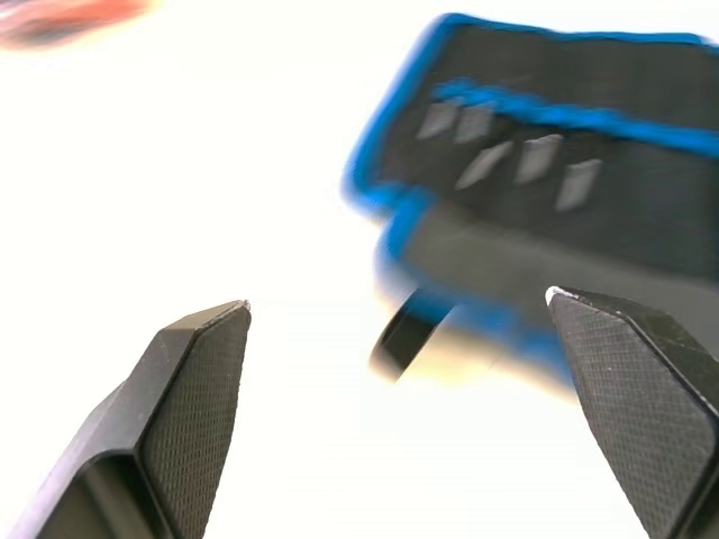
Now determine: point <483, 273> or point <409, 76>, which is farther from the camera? point <409, 76>
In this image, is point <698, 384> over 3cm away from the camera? yes
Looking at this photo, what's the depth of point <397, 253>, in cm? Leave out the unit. 17.1
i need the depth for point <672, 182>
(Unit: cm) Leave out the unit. 17.6
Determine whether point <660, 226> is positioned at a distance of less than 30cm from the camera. yes
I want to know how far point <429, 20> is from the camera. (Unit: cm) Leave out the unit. 25.6
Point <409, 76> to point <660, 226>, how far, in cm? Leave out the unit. 13.7
